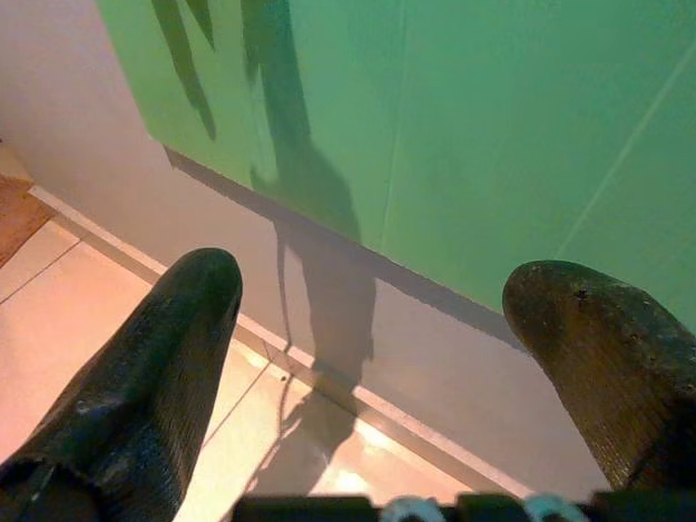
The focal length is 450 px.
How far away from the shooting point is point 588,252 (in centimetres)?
25.2

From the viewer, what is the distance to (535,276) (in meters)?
0.093

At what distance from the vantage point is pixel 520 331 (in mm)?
98

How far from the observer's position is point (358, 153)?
1.004 ft

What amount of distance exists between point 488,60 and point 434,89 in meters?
0.034

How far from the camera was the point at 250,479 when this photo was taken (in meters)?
0.726

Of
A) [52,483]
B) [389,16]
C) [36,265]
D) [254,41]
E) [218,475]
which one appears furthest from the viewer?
[36,265]

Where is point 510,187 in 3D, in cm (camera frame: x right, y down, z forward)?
(9.1, -4.1, 25.2)

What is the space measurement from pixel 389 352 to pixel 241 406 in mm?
367

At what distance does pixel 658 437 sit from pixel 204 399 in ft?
0.228

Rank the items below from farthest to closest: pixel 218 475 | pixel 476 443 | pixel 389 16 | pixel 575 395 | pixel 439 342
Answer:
pixel 218 475
pixel 476 443
pixel 439 342
pixel 389 16
pixel 575 395

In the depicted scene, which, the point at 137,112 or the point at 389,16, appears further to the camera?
the point at 137,112

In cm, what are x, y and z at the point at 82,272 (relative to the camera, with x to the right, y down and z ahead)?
(-55.1, 2.3, 93.6)

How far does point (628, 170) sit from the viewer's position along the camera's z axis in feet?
0.687

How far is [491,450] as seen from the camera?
576 millimetres

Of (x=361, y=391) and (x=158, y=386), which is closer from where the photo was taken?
(x=158, y=386)

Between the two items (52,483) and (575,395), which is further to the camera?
(575,395)

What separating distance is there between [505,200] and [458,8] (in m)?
0.107

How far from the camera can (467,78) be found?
0.224m

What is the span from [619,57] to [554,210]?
0.280 feet

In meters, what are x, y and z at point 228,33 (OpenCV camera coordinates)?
(-0.080, -0.152, 0.299)

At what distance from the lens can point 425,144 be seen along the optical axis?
267mm

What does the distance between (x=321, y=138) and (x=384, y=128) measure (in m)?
0.059
